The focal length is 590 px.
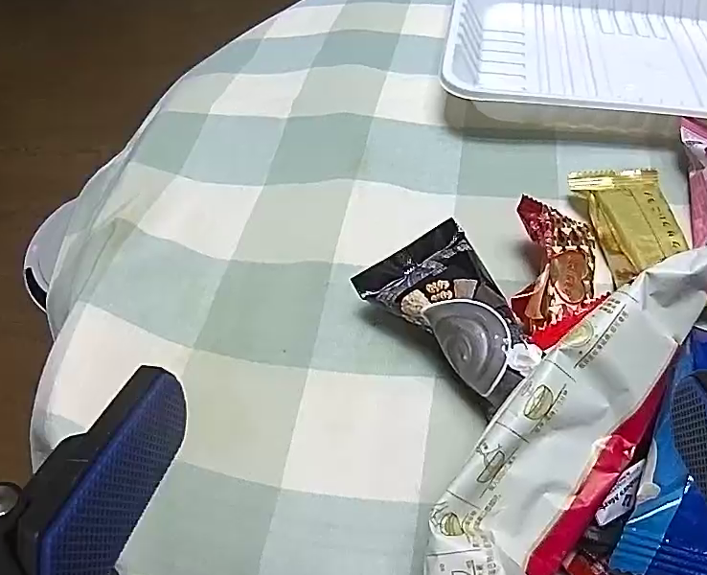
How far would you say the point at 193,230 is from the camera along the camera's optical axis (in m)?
0.29

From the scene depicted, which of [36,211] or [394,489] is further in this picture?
[36,211]

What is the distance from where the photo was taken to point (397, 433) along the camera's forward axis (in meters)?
0.22

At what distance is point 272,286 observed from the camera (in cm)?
26.8

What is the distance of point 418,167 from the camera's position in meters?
0.30

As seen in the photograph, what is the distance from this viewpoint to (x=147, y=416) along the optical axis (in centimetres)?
9.8

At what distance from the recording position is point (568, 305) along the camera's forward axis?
23.1 cm

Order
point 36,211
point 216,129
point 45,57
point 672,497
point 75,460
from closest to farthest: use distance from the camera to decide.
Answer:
point 75,460
point 672,497
point 216,129
point 36,211
point 45,57

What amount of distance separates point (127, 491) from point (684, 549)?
0.14 m

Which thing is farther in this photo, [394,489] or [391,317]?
[391,317]

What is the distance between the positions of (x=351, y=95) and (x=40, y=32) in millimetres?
1798

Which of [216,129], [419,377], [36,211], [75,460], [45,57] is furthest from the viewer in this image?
[45,57]

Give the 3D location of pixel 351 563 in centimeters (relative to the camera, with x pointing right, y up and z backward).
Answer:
(-0.3, -9.7, -19.1)

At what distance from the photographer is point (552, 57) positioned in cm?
36.1

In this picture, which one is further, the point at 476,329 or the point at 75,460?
the point at 476,329

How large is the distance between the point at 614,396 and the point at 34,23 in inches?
84.14

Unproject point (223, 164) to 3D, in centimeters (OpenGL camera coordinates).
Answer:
(-7.4, 6.7, -32.2)

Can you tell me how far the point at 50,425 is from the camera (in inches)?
8.44

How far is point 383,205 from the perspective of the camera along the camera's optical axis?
0.950ft

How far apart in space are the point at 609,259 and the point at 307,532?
17.1 centimetres

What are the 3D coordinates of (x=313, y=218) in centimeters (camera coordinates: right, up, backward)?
(-2.0, 3.4, -29.0)

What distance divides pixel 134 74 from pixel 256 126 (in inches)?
47.44

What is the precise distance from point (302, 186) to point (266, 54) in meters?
0.14
